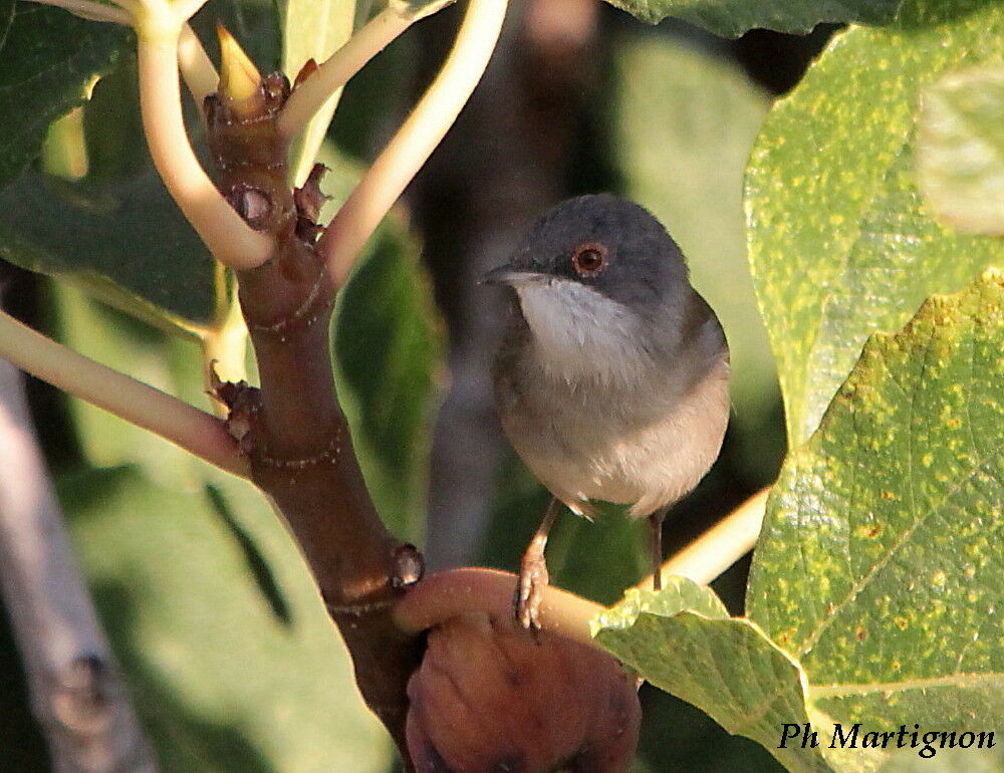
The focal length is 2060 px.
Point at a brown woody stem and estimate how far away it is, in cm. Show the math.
Position in the image: (306, 407)
Edges: (226, 95), (402, 753)
Span in pixels = √((402 - 226)² + (753 - 95)²) = 681 px
Actual span ≈ 14.3 cm
Depth = focal length × actual span / span in pixels = 2060 × 14.3 / 681 = 43.3 cm
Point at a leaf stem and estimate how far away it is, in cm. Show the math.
Position in the image: (183, 156)
Edges: (137, 25), (235, 268)
Span in pixels = √((235 - 137)² + (268 - 25)²) = 262 px
Actual span ≈ 5.0 cm
Depth = focal length × actual span / span in pixels = 2060 × 5.0 / 262 = 39.3 cm
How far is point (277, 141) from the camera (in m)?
0.410
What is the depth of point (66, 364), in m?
0.425
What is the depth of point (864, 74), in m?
0.471
